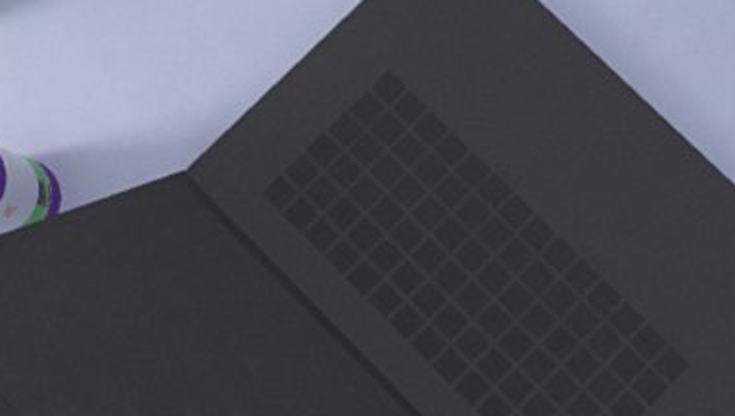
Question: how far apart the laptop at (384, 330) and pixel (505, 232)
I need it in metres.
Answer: I get 0.095 meters.

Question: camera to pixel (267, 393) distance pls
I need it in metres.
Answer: I'd estimate 0.641 meters.

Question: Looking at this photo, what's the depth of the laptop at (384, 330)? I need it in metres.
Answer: Maybe 0.707 meters.

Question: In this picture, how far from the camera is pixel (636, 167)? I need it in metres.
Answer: Pixel (636, 167) sits about 0.696 meters away.

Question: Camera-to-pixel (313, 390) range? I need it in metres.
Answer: 0.661 meters, roughly.

